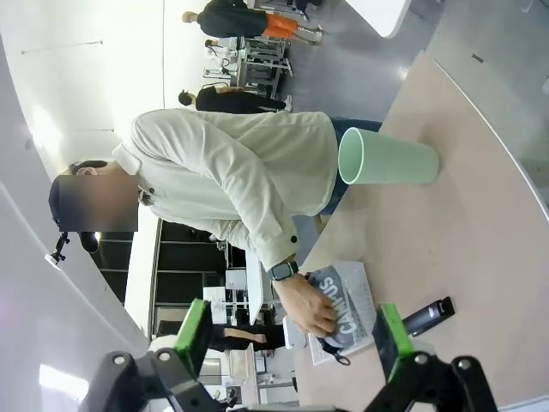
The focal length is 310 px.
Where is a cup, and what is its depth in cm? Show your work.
Location: (386, 156)
Edge pixels: (389, 136), (389, 184)
Size in pixels = 184 − 136 = 48 px
Actual size ≈ 7.4 cm
Distance = focal length × actual size / size in pixels = 310 × 7.4 / 48 = 47.8 cm
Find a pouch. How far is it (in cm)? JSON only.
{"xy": [347, 300], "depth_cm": 64.2}
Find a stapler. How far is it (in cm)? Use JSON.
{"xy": [428, 317], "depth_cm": 43.0}
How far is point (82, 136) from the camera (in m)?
5.053
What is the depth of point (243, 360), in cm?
244.9
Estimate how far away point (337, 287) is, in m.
0.671
